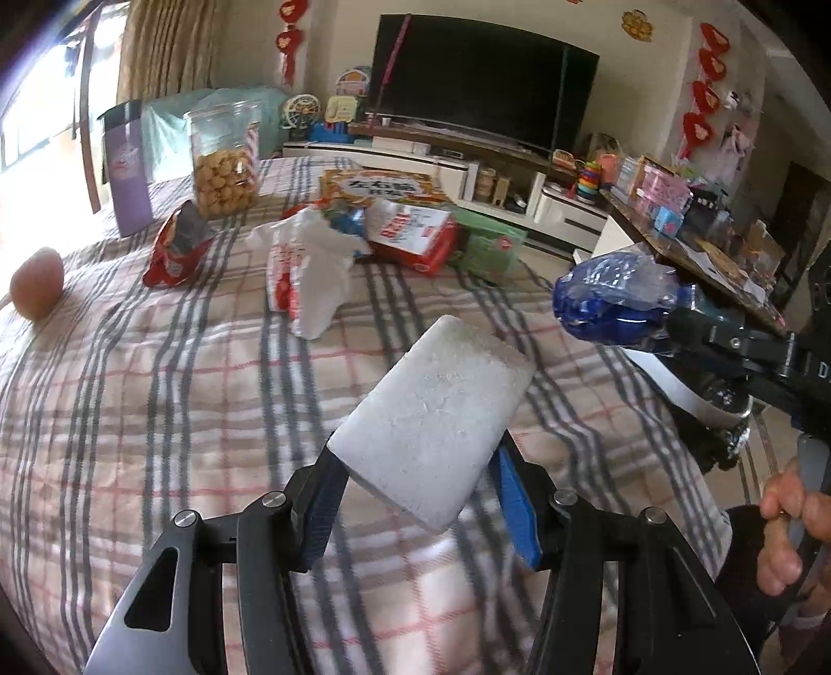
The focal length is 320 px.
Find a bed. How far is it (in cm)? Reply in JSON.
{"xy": [156, 395], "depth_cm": 14.1}
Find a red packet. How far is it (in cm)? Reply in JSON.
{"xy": [174, 250], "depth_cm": 19.1}
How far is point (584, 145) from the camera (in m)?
1.380
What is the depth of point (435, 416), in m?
0.107
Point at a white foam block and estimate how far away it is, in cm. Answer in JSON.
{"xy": [434, 423], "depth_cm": 10.5}
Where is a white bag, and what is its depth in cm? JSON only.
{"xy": [307, 270], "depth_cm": 17.5}
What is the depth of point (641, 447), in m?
0.170
